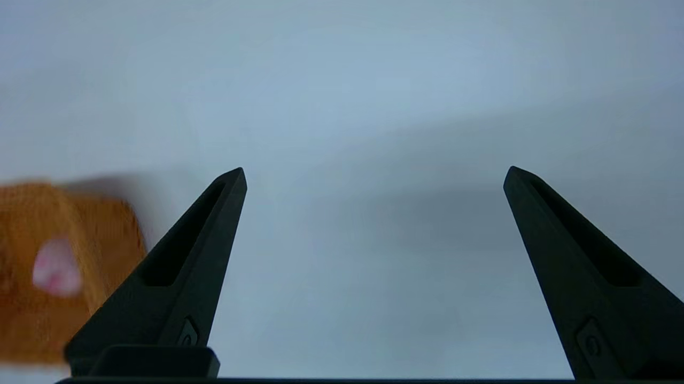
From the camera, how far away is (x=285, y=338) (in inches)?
15.34

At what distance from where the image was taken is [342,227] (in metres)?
0.34

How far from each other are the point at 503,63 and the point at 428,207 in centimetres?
13.5

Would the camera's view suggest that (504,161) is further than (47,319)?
No

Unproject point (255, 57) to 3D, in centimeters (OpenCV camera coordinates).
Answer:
(-8.5, -13.3, 33.3)

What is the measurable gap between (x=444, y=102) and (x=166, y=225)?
33.4 cm

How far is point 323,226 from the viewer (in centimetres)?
34.9

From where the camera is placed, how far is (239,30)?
0.33m

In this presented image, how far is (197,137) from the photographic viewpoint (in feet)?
1.21

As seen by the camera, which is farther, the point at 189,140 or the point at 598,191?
the point at 189,140

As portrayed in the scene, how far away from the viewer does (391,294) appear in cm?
34.3

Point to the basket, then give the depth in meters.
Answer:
(101, 239), 0.346 meters

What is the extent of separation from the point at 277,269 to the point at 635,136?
0.34 meters

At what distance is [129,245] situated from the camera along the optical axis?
38.8 cm

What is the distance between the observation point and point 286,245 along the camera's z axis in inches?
14.38

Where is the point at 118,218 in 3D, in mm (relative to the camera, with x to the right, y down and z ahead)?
(-248, 28, 380)

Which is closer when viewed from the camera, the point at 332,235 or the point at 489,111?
the point at 489,111

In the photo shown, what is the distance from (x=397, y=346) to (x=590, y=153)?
24.9 centimetres
